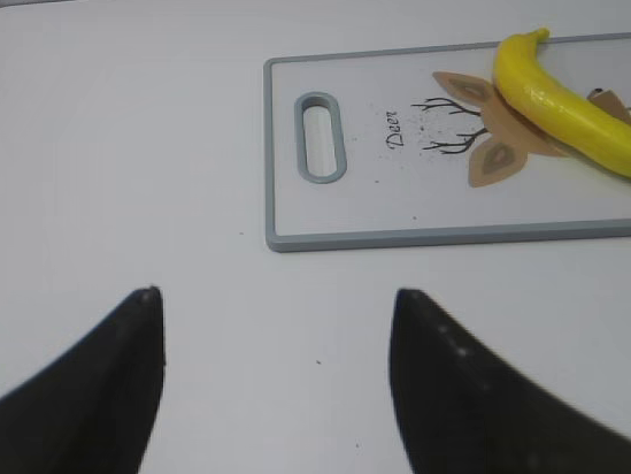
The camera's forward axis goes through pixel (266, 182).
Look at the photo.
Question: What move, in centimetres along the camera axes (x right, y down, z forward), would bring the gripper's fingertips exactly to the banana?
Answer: (22.9, -8.4, 32.2)

